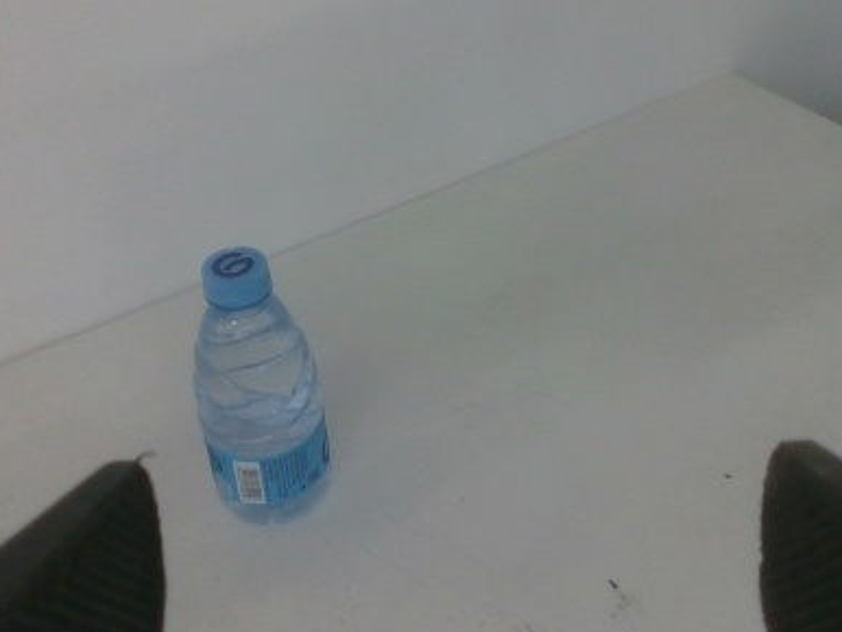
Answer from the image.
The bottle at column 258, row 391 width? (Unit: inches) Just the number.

2.4

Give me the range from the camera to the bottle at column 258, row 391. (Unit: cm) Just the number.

48.2

